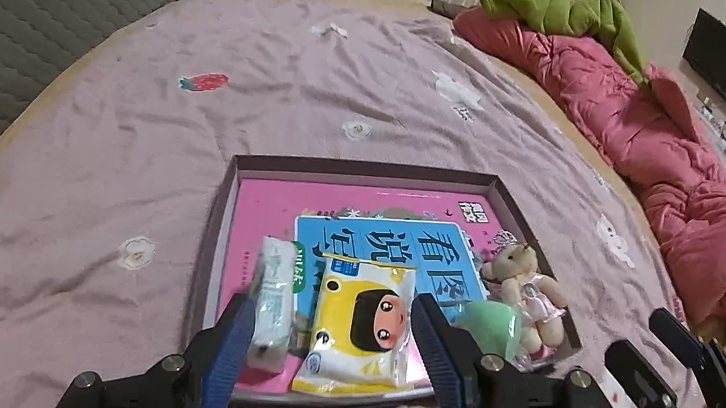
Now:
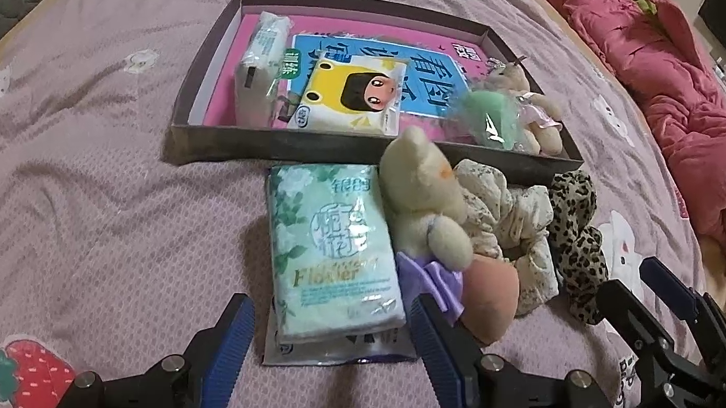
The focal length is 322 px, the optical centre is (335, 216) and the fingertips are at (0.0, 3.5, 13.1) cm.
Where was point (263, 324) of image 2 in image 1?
out of view
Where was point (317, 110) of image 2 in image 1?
[327, 357]
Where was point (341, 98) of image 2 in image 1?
[350, 333]
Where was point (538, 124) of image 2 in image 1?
[542, 321]
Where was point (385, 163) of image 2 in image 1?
out of view
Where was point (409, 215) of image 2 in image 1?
out of view
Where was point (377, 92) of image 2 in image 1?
[386, 320]
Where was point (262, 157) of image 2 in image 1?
out of view
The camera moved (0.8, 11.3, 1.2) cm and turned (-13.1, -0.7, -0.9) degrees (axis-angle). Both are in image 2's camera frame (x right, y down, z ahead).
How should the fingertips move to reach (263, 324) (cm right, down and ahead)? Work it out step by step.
Match in image 1: out of view, so can't triangulate
Depth ≈ 15.3 cm
Right of the camera ≈ -3.7 cm
Down from the camera ≈ 5.4 cm
From the fingertips = (right, down, depth) - fingertips = (-3.7, 5.4, 15.3) - (0.0, 3.5, 13.1) = (-3.7, 1.9, 2.2) cm
Between the fingers? no
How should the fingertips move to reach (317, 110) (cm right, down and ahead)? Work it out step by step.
Match in image 1: (327, 357)
Lens distortion: too large to triangulate
Depth ≈ 19.9 cm
Right of the camera ≈ -1.2 cm
Down from the camera ≈ -6.8 cm
From the fingertips = (right, down, depth) - fingertips = (-1.2, -6.8, 19.9) - (0.0, 3.5, 13.1) = (-1.2, -10.3, 6.8) cm
Between the fingers? no
